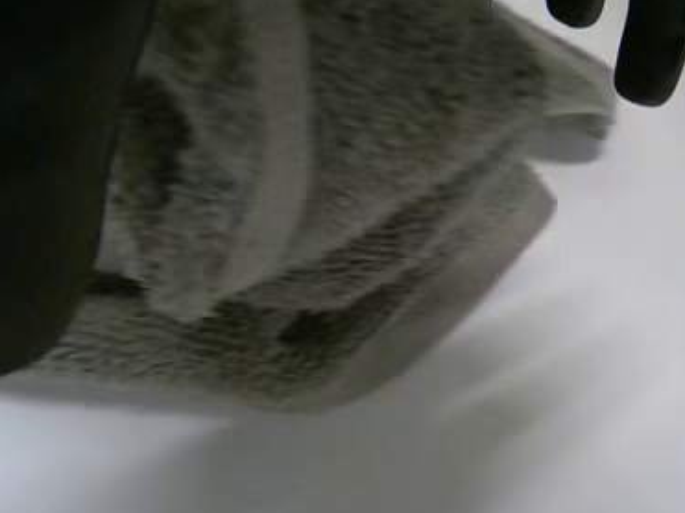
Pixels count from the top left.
closest to lens, point column 558, row 443 or point column 514, row 246: point column 558, row 443
point column 562, row 381 range from camera: 0.26 m
viewer distance to point column 593, row 238: 0.33 m
point column 318, row 432 depth from viewpoint: 0.21 m
